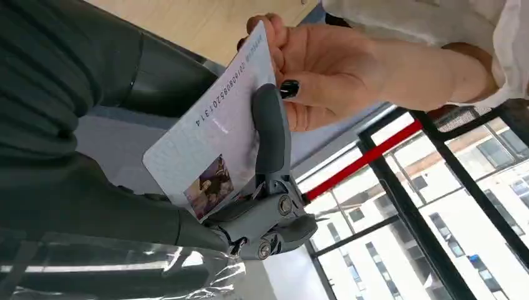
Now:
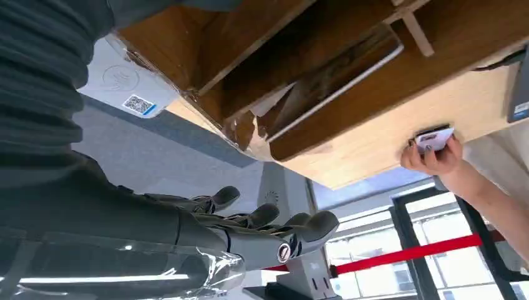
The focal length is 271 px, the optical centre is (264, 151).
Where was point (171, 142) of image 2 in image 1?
[115, 122]
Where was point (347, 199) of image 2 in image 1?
[315, 147]
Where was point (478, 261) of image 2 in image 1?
[443, 167]
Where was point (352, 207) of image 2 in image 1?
[321, 155]
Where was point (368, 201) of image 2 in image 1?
[337, 143]
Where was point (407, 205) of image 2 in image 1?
[372, 136]
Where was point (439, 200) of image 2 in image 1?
[399, 124]
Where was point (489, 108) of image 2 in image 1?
out of view
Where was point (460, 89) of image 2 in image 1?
out of view
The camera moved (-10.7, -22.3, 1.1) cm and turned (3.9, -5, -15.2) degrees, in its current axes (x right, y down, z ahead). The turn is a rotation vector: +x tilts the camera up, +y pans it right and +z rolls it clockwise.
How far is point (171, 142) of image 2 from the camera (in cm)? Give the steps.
In image 1: (115, 122)
Lens distortion: small
Corrected for the turn = (115, 122) rotated by (-3.9, 5, 15.2) degrees = (155, 108)
Parallax in y = 108 - 142 = -34 px
Pixels from centre = 108 - 151 = -43 px
Depth = (focal length * move down - pixels from centre * move ahead) / parallax = (271 * (-22.3) - (-43) * 1.1) / (-34) = (-6043.3 - (-47.3)) / (-34) = -5996 / (-34) = 176.4 cm
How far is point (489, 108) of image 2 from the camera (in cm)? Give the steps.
In image 1: out of view, so can't triangulate
Depth by eye: about 40.7 cm
